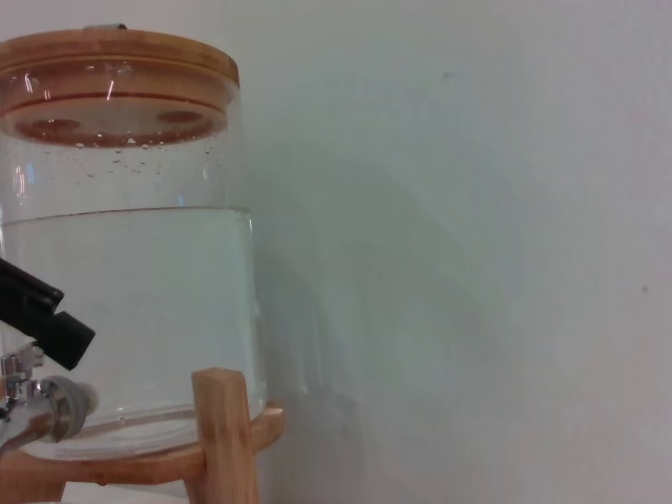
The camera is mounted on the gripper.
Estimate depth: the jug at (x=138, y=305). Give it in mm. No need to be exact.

about 347 mm

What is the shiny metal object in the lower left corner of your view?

It is a chrome tap on a clear drink dispenser.

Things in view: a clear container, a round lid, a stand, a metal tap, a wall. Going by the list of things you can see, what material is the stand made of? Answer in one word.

Wood

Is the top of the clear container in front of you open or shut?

Shut, with its lid on

